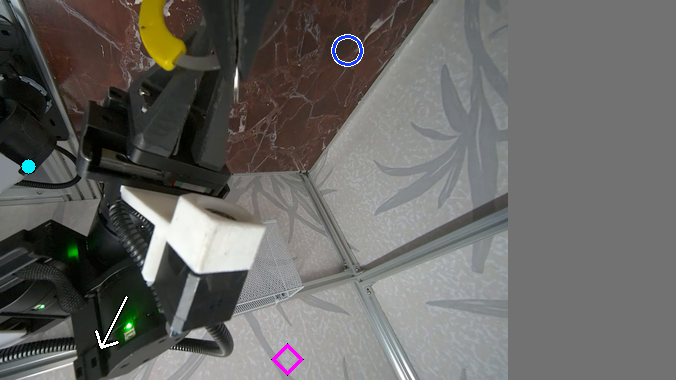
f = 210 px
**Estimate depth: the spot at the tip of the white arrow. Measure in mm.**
131 mm

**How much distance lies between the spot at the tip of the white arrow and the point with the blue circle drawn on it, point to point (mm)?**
607 mm

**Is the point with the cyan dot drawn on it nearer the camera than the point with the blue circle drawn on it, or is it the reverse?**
The point with the cyan dot drawn on it

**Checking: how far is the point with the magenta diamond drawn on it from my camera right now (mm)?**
530 mm

